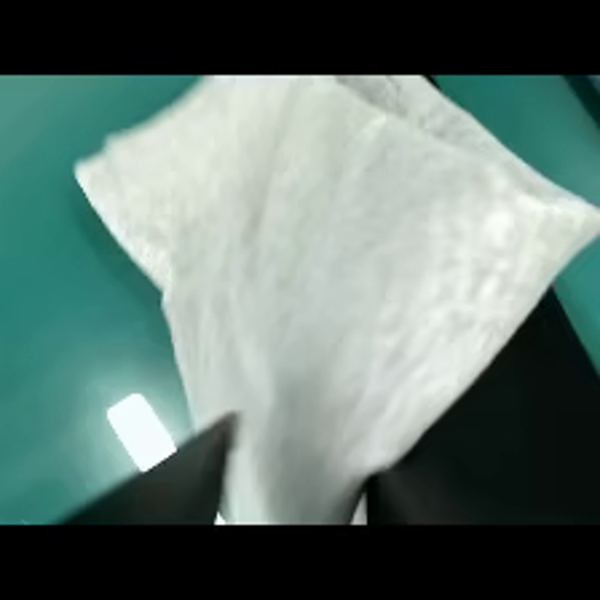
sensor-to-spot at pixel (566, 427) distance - 38.5 cm
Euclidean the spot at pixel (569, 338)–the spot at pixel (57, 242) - 34.8 cm
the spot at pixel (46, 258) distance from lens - 44.0 cm
